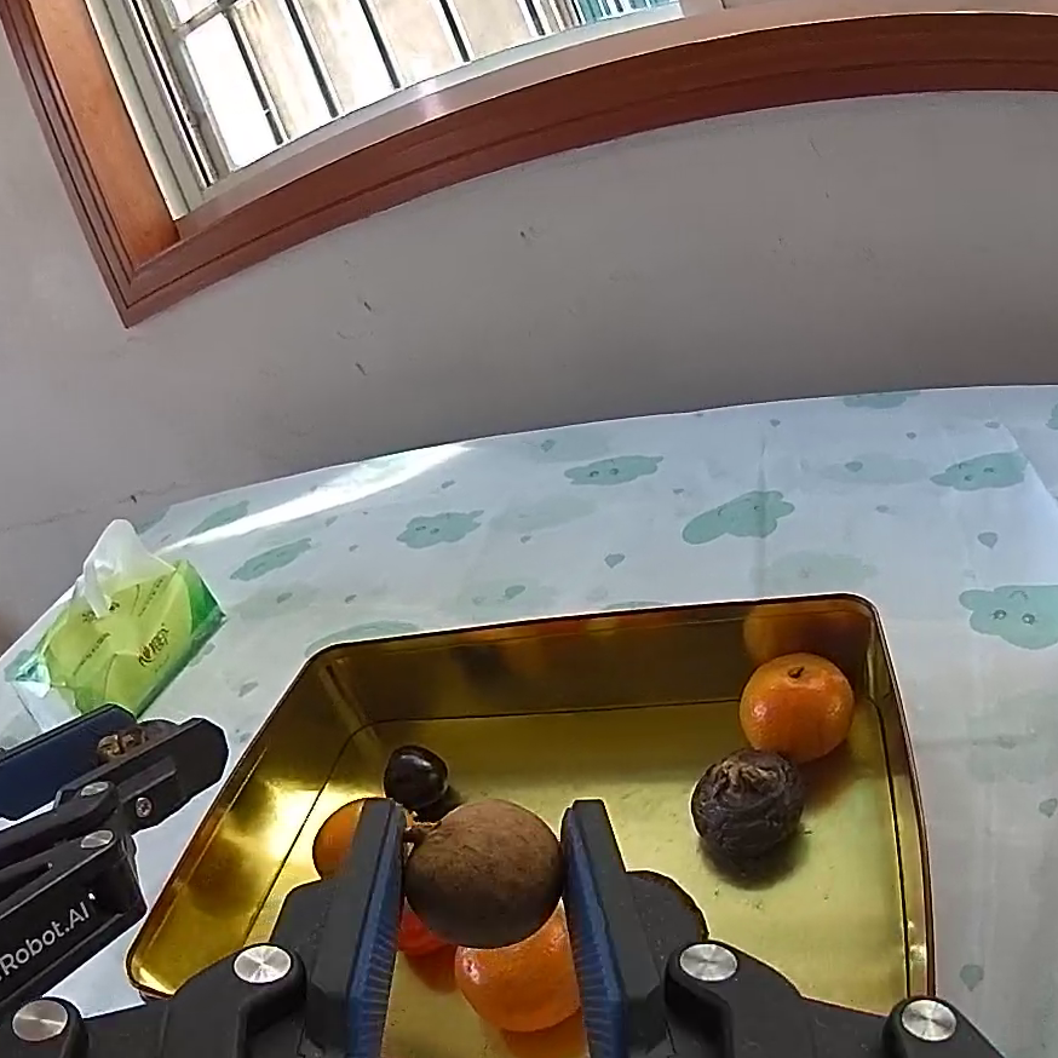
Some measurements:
Input: Someone meant to say 'the right one' of the round brown fruit located at (488, 870) and the small fruit located at (798, 702), as the camera sees them, but said 'the left one' by mistake. Which did they intend, the round brown fruit located at (488, 870) or the small fruit located at (798, 702)?
A: the round brown fruit
B: the small fruit
Output: B
Input: From the camera's view, which of right or left makes the statement 'the round brown fruit located at (488, 870) lies to the ___ of the small fruit located at (798, 702)' untrue?
A: right
B: left
Output: A
Input: If paint floods the photo upward from the bottom, does the round brown fruit located at (488, 870) stay clear of it longer than the small fruit located at (798, 702)?
A: no
B: yes
Output: A
Input: In pixel coordinates with the origin at the top-left and y increasing downward, which has the smaller y value: the round brown fruit located at (488, 870) or the small fruit located at (798, 702)?
A: the round brown fruit
B: the small fruit
Output: B
Input: Looking at a transparency of this image from the side where it reads correctly, is the dark wrinkled fruit located at (751, 794) to the right or left?
A: left
B: right
Output: B
